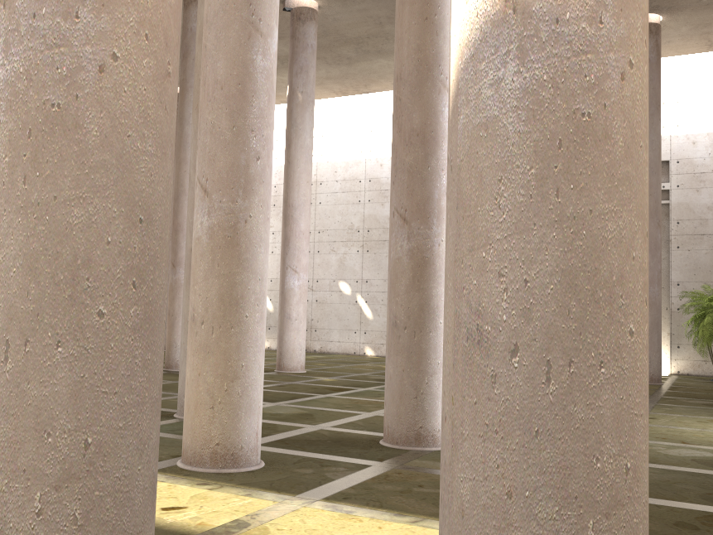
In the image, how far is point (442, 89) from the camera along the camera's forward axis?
360 inches

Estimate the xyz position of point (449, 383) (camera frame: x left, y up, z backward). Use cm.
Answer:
(-37, -46, -292)

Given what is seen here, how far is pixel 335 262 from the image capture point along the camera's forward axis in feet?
102

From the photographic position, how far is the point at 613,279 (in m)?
2.68

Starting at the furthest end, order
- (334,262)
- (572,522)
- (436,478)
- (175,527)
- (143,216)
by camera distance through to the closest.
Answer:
(334,262), (436,478), (175,527), (143,216), (572,522)

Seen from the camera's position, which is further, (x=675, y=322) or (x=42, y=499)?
(x=675, y=322)

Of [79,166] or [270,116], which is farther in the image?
[270,116]

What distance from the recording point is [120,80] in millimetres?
2846

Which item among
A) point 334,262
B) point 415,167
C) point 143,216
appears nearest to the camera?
point 143,216

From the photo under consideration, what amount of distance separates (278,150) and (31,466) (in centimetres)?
3083

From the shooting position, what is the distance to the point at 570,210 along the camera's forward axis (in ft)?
8.75

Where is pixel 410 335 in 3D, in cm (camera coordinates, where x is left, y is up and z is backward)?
(-65, -82, -891)

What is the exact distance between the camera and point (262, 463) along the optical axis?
24.6 ft

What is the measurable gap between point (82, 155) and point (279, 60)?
24075mm

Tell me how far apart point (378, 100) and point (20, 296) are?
2933 cm

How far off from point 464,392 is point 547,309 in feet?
1.50

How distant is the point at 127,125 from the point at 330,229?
2852cm

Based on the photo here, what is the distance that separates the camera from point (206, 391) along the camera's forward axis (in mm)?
7180

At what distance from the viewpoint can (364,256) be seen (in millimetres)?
30557

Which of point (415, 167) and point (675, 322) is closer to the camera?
point (415, 167)

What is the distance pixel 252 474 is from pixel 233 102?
12.1ft

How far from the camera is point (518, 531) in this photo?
103 inches

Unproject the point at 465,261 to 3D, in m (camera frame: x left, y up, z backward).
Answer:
(-0.42, 0.02, -2.85)
